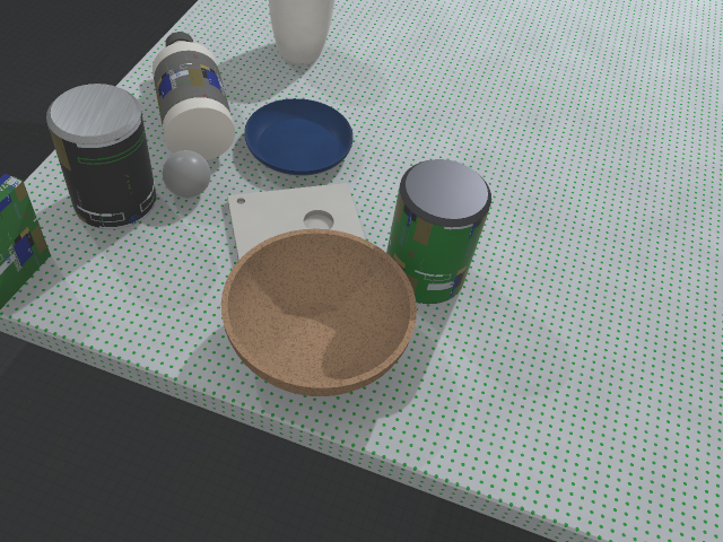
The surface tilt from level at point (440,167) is 0°.
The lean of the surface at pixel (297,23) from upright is 5°.
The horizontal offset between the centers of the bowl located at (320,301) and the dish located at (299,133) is 237 millimetres.
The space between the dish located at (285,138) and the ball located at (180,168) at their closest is 48 millimetres.
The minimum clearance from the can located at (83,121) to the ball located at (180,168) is 8 millimetres.
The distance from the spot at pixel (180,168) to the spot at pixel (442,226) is 254 millimetres.
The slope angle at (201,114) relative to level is 90°.
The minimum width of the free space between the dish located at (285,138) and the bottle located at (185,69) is 13 millimetres.
